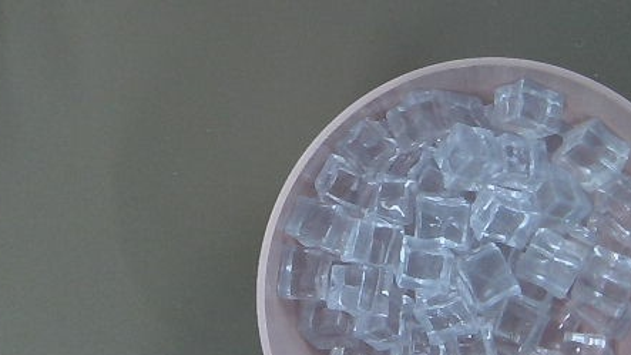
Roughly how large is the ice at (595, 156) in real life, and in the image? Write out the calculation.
True size ≈ 2.9 cm
Opposite edges: (567, 131), (616, 175)
Size in pixels = sqrt((616 - 567)^2 + (175 - 131)^2) = 66 px
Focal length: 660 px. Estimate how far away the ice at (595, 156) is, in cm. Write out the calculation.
Depth = focal length * true size / size in pixels = 660 * 2.9 / 66 = 29.0 cm
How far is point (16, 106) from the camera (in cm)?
37.4
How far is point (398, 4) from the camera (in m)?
0.377
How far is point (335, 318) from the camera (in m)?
0.319
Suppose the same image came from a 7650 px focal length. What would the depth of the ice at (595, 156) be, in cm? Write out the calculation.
Depth = focal length * true size / size in pixels = 7650 * 2.9 / 66 = 336.1 cm
